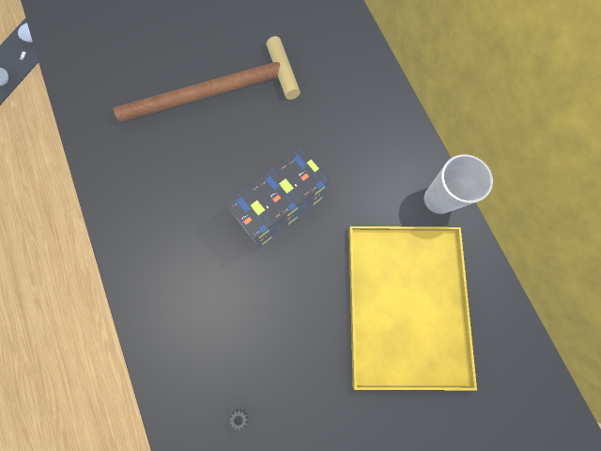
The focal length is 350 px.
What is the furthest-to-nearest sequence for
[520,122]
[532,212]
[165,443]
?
[532,212]
[520,122]
[165,443]

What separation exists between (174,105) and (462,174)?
47.9cm

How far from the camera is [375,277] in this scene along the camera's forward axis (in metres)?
0.537

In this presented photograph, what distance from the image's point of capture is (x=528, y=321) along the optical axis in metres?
0.528

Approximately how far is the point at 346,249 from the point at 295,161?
6.31 inches

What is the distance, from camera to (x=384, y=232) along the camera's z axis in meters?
0.553

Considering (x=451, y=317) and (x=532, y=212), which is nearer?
(x=451, y=317)

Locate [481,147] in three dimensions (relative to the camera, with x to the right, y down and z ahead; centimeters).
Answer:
(51.1, -22.2, 98.4)

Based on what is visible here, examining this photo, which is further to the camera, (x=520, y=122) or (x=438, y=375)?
(x=520, y=122)

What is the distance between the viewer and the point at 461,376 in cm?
50.6

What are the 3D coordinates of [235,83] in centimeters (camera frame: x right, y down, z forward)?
(-11.1, -24.1, 59.0)

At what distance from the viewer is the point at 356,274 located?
0.537m

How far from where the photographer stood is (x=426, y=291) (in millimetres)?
533

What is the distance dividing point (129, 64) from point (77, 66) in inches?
3.57

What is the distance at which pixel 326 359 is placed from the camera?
0.512 metres

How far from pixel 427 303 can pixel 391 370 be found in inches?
4.45

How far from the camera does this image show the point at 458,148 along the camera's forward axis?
1.085m

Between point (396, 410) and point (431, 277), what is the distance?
0.199m

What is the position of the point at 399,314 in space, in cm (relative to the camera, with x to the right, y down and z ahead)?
(15.0, 13.4, 52.5)

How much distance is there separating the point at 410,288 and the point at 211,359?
31.6cm

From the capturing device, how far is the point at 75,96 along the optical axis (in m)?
0.604

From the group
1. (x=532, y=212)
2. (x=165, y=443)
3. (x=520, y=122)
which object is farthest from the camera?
(x=532, y=212)

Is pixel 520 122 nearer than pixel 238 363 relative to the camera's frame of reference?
No
